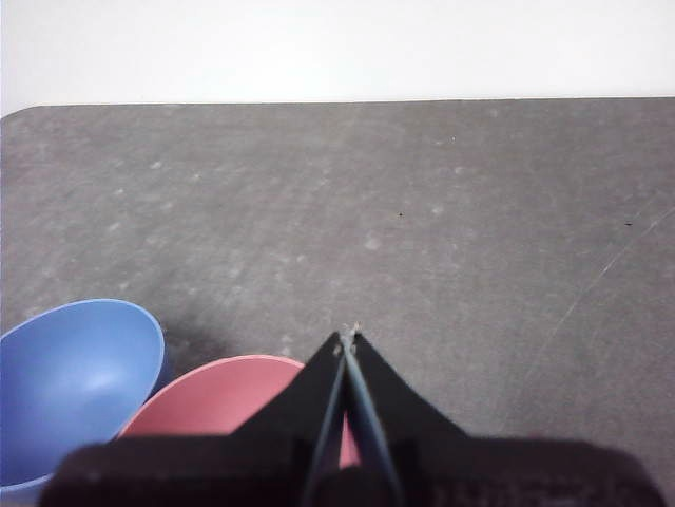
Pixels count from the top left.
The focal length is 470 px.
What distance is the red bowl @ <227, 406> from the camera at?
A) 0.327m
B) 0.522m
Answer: A) 0.327m
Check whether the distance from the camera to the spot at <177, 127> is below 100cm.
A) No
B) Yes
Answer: B) Yes
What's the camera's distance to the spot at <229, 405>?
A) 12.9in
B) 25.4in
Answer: A) 12.9in
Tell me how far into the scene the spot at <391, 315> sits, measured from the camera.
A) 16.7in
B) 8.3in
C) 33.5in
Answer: A) 16.7in
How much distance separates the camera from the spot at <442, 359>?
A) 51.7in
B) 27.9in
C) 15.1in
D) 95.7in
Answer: C) 15.1in
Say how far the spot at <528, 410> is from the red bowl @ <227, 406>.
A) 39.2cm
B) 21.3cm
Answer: B) 21.3cm
